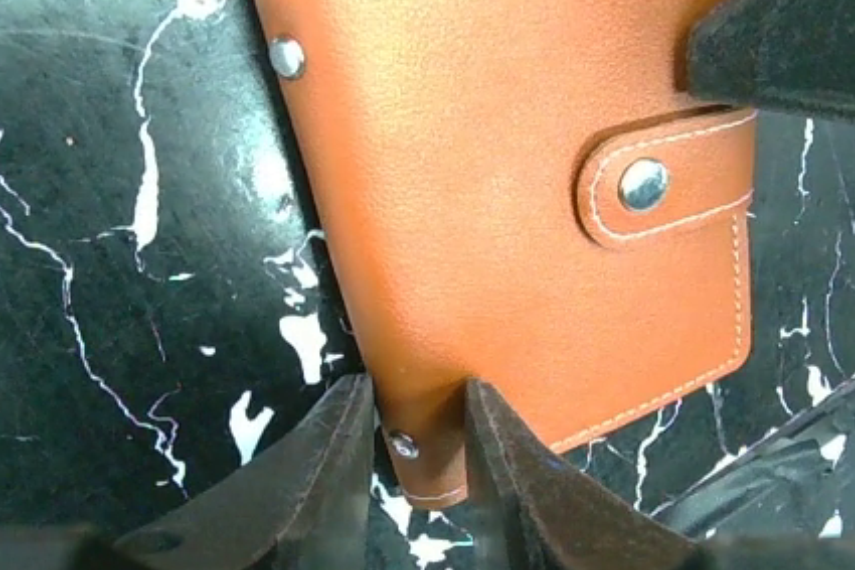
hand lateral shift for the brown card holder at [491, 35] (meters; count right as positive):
0.012
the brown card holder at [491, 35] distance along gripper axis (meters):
0.029
